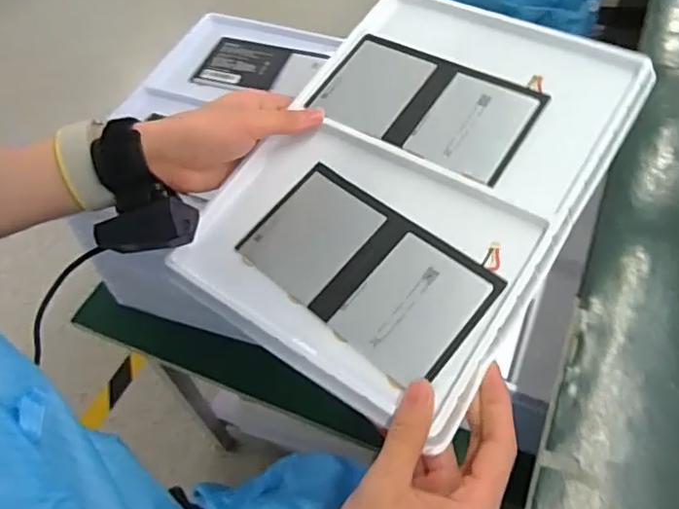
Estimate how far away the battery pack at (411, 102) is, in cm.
45.6
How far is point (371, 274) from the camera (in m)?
0.395
